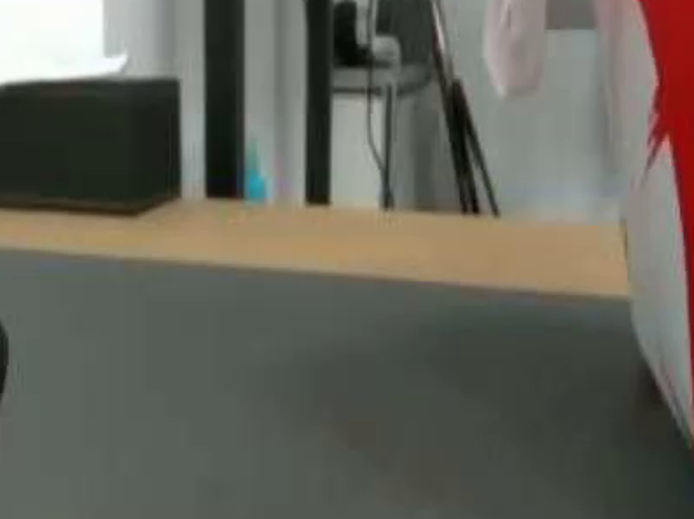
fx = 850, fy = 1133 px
**Question:** depth check: the point at (298,315) vs the point at (191,34), which is farther
**Answer:** point at (191,34)

**Question:** Estimate, in the real 3D scene, the distance from the point at (298,315) to the point at (49,208). In centimeters, please.
**Answer:** 39.5

**Question:** Would the point at (589,439) be farther from the viewpoint than the point at (222,299)?
**Answer:** No.

**Question:** What distance separates the point at (49,208) from the camera? In centimeters, please.
**Answer:** 83.2

